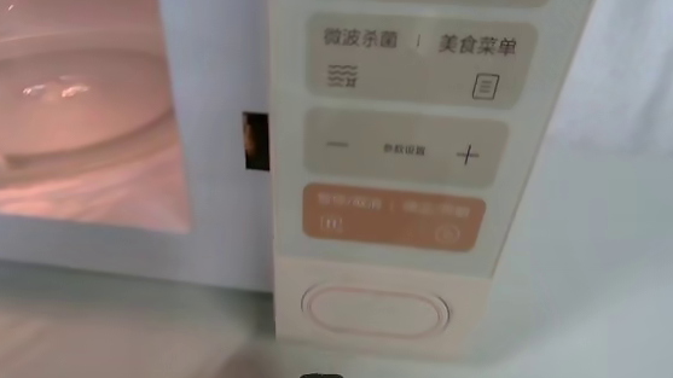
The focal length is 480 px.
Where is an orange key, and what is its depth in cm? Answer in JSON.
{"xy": [394, 219], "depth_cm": 15.7}
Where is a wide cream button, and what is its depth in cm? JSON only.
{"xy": [373, 312], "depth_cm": 18.6}
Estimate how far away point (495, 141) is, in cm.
13.6
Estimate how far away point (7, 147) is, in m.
0.258
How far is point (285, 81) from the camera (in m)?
0.135
